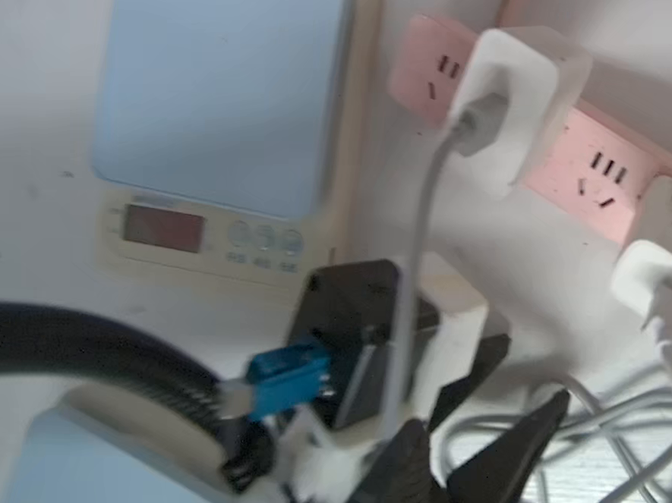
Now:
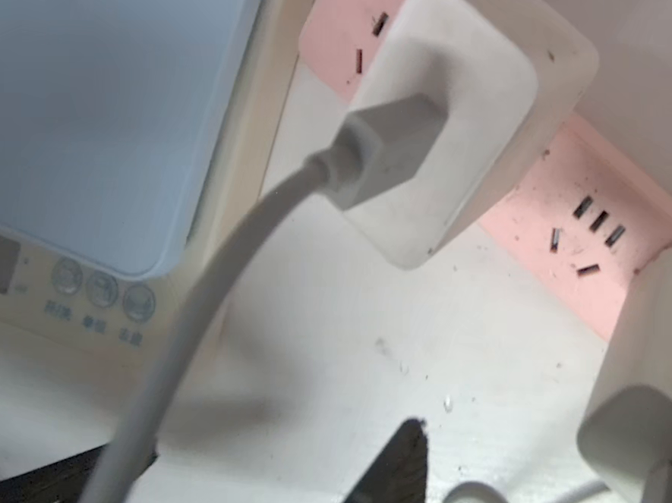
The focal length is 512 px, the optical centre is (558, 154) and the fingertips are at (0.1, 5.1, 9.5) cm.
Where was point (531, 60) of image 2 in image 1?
[553, 63]
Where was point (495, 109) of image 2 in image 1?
[536, 94]
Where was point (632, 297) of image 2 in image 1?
[637, 214]
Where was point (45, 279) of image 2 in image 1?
[224, 238]
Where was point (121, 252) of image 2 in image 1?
[280, 204]
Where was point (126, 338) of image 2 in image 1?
[285, 269]
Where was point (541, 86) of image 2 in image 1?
[560, 76]
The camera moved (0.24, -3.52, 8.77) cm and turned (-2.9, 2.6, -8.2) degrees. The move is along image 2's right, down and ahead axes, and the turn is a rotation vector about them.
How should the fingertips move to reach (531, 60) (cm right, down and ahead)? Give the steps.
Match in image 1: (553, 63)
Lens distortion: small, but non-square pixels can throw off triangulation
Estimated depth ~ 9.8 cm
Right of the camera = (x - centre x) * depth / focal length = (531 - 558) * 9.8 / 512 = -0.5 cm
Down from the camera = (y - centre y) * depth / focal length = (60 - 154) * 9.8 / 512 = -1.8 cm
From the fingertips = (right, down, depth) - fingertips = (-0.5, -1.8, 9.8) - (0.1, 5.1, 9.5) = (-0.6, -6.9, 0.3) cm
Between the fingers? no
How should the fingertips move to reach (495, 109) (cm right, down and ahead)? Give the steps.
Match in image 1: (536, 94)
Lens distortion: small, but non-square pixels can throw off triangulation
Estimated depth ~ 9.9 cm
Right of the camera = (x - centre x) * depth / focal length = (495 - 558) * 9.9 / 512 = -1.2 cm
Down from the camera = (y - centre y) * depth / focal length = (109 - 154) * 9.9 / 512 = -0.9 cm
From the fingertips = (right, down, depth) - fingertips = (-1.2, -0.9, 9.9) - (0.1, 5.1, 9.5) = (-1.3, -6.0, 0.4) cm
Between the fingers? no
